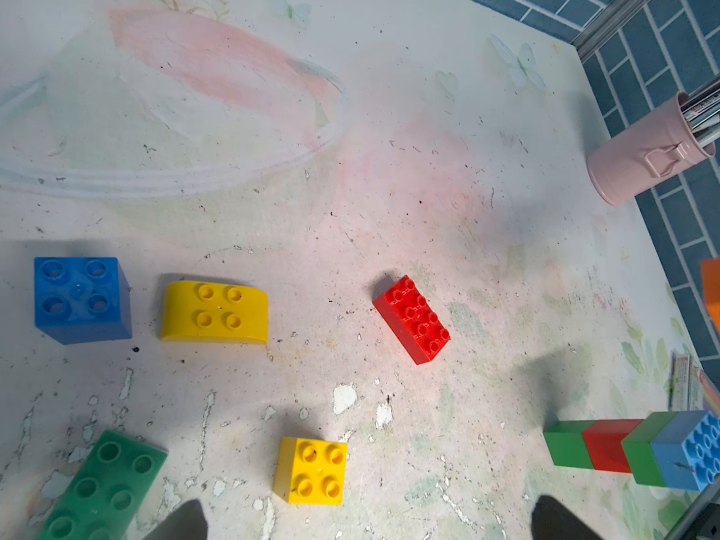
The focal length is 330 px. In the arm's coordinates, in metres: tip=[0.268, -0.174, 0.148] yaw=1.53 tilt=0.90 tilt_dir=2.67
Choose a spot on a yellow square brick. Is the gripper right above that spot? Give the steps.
Yellow square brick: at (311, 462)
Going straight down, the gripper lands at: (266, 464)
Offset right in the picture: about 0.016 m
Offset up in the picture: about 0.003 m
Picture right, in the arm's axes = (cos(yaw), sin(yaw)) = (cos(1.53), sin(1.53)) = (0.041, 0.999)
Picture up, in the arm's axes = (-sin(yaw), cos(yaw)) = (-0.999, 0.041)
Move = offset right * picture right + offset up * picture up = 0.016 * (0.041, 0.999) + 0.003 * (-0.999, 0.041) = (-0.002, 0.016) m
Goal = tip + move = (0.268, -0.174) + (-0.002, 0.016) = (0.266, -0.158) m
Distance to move = sqrt((-0.002)^2 + 0.016^2) = 0.016 m
Lined up (within 0.02 m)? 0.016 < 0.02, so yes
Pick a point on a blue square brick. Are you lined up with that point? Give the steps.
Blue square brick: at (80, 287)
Going straight down, the gripper lands at: (266, 464)
Offset right in the picture: about -0.103 m
Offset up in the picture: about 0.080 m
Picture right, in the arm's axes = (cos(yaw), sin(yaw)) = (cos(1.53), sin(1.53)) = (0.041, 0.999)
Picture up, in the arm's axes = (-sin(yaw), cos(yaw)) = (-0.999, 0.041)
Move = offset right * picture right + offset up * picture up = -0.103 * (0.041, 0.999) + 0.080 * (-0.999, 0.041) = (-0.084, -0.100) m
Goal = tip + move = (0.268, -0.174) + (-0.084, -0.100) = (0.184, -0.274) m
Distance to move = sqrt((-0.084)^2 + (-0.100)^2) = 0.131 m
Lined up (within 0.02 m)? 0.131 >= 0.02, so no
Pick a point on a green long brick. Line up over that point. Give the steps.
Green long brick: at (565, 435)
Going straight down, the gripper lands at: (266, 464)
Offset right in the picture: about 0.267 m
Offset up in the picture: about 0.014 m
Picture right, in the arm's axes = (cos(yaw), sin(yaw)) = (cos(1.53), sin(1.53)) = (0.041, 0.999)
Picture up, in the arm's axes = (-sin(yaw), cos(yaw)) = (-0.999, 0.041)
Move = offset right * picture right + offset up * picture up = 0.267 * (0.041, 0.999) + 0.014 * (-0.999, 0.041) = (-0.003, 0.267) m
Goal = tip + move = (0.268, -0.174) + (-0.003, 0.267) = (0.265, 0.093) m
Distance to move = sqrt((-0.003)^2 + 0.267^2) = 0.267 m
Already lined up (within 0.02 m)? 0.267 >= 0.02, so no
